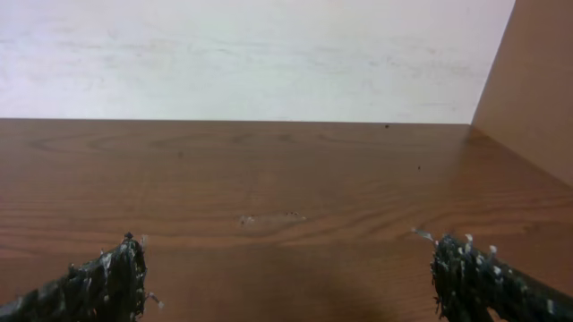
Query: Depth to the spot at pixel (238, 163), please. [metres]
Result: 0.467 m
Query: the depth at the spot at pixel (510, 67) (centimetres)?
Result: 57.7 cm
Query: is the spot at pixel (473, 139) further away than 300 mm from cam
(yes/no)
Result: Yes
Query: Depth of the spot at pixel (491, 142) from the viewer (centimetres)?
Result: 61.1 cm
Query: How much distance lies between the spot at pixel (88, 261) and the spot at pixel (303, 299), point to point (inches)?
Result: 8.6 in
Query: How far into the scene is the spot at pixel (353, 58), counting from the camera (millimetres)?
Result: 573 mm
